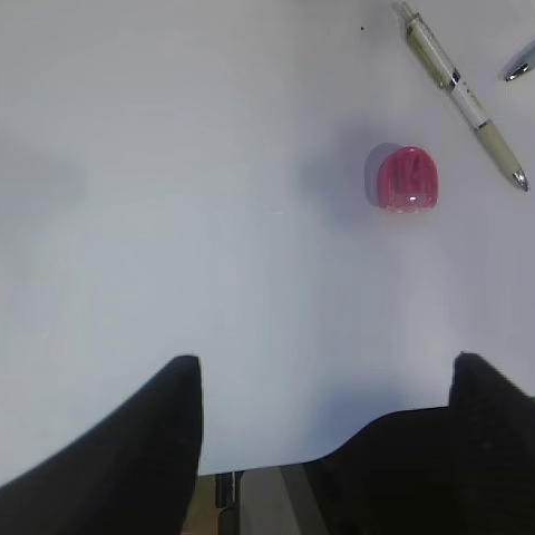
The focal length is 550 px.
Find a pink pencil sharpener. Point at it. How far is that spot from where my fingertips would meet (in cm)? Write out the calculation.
Where the fingertips would meet: pixel (327, 393), depth ≈ 12.0 cm
Pink pencil sharpener: pixel (407, 183), depth ≈ 34.7 cm
Forward = object depth - fingertip depth = 34.7 - 12.0 = 22.7 cm
Right of the fingertips ≈ 5.5 cm
Down from the fingertips ≈ -7.3 cm
Total distance = √(forward² + right² + down²) = √(22.7² + 5.5² + (-7.3)²) = 24.5 cm
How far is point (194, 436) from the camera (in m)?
0.11
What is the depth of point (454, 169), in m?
0.37
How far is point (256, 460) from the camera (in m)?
0.34
